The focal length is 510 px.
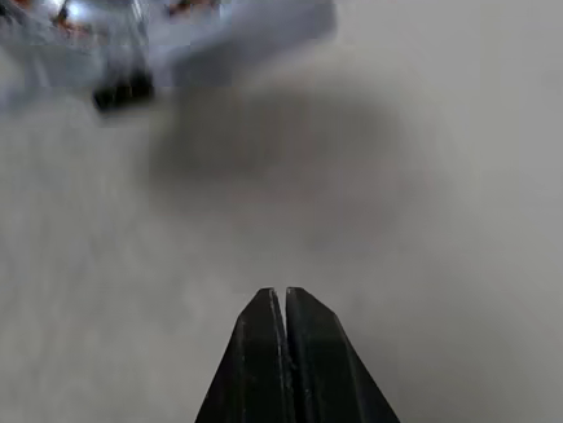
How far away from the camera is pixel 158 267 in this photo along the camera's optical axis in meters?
0.133

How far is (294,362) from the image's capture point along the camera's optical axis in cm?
7.6

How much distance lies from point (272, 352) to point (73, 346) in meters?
0.069

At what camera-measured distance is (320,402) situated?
0.225 ft

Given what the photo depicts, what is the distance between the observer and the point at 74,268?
0.420 ft

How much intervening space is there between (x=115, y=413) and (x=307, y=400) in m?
0.068

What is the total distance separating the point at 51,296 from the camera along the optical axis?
0.408 ft

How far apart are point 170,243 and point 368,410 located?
0.262ft

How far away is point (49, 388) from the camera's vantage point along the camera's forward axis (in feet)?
0.381

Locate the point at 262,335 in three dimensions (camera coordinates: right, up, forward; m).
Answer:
(-0.003, -0.020, 0.080)

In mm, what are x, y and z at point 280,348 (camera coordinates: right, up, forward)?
(0, -21, 77)

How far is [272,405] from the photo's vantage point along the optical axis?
0.219 ft

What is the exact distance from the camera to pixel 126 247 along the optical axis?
13.3 centimetres

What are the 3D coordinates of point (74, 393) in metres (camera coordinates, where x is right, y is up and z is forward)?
(-0.050, -0.044, 0.117)

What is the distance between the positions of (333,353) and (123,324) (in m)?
0.069

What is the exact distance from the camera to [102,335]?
124mm
